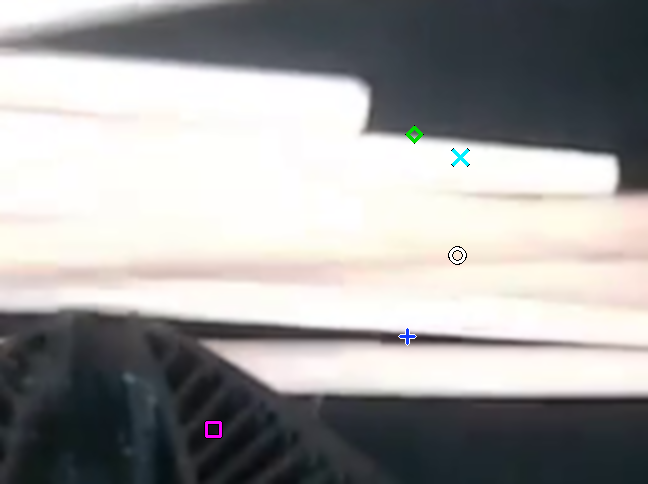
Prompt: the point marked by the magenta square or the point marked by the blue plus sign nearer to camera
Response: The point marked by the magenta square is the nearer one.

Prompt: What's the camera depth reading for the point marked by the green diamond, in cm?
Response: 12.2 cm, roughly.

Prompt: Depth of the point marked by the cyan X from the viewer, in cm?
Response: Approximately 12.4 cm.

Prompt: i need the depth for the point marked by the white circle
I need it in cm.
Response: Depth: 12.9 cm.

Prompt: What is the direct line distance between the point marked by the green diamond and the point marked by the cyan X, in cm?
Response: I get 0.6 cm.

